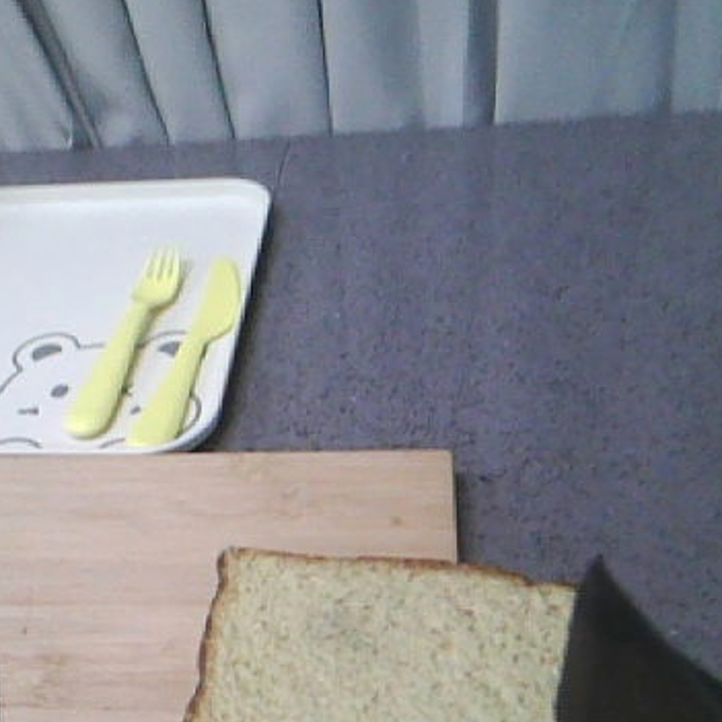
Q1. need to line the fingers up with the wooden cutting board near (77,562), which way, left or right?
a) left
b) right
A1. a)

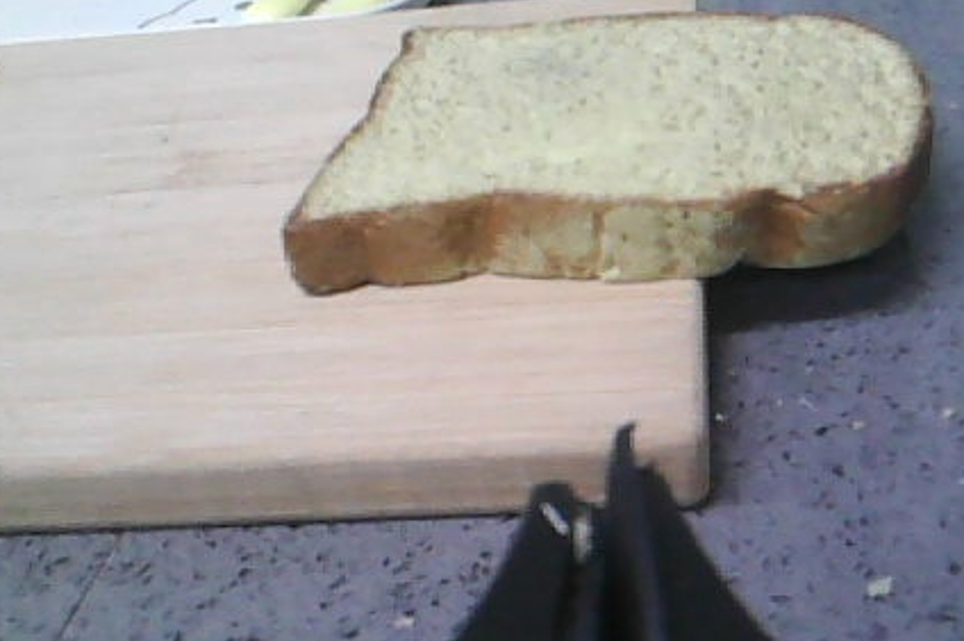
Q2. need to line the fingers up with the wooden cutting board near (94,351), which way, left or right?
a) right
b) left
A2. b)

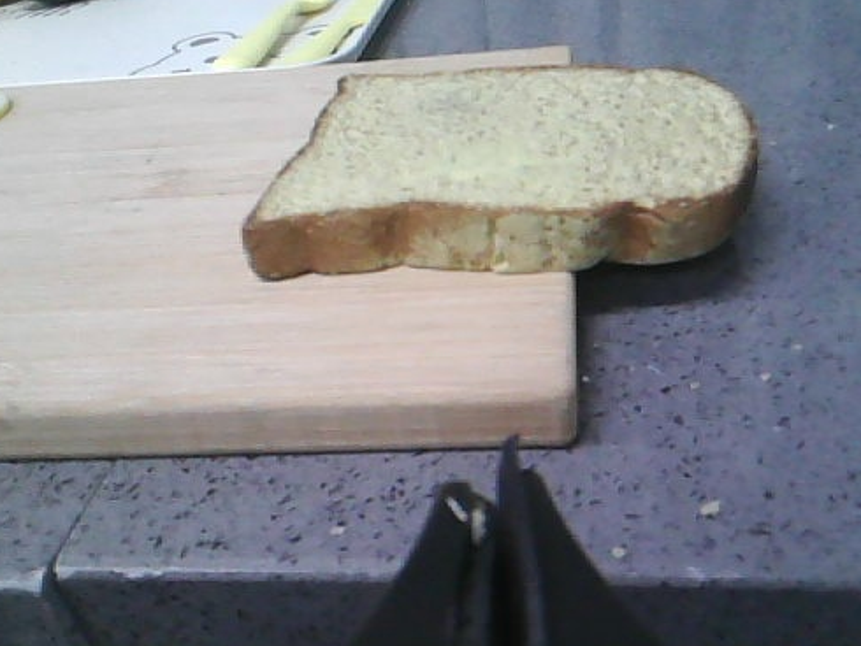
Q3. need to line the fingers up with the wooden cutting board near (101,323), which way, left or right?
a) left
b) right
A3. a)

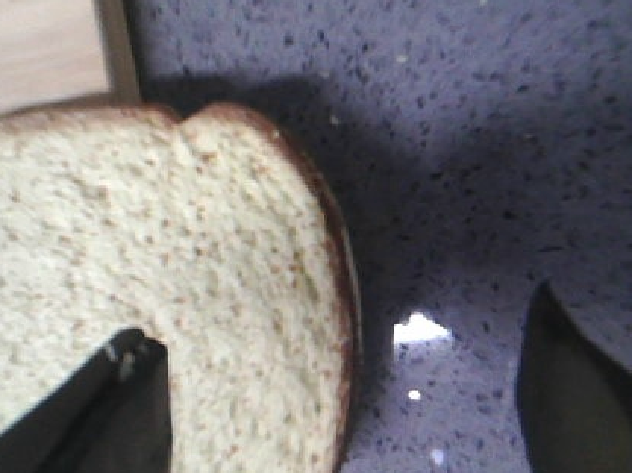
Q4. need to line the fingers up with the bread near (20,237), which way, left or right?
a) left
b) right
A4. a)

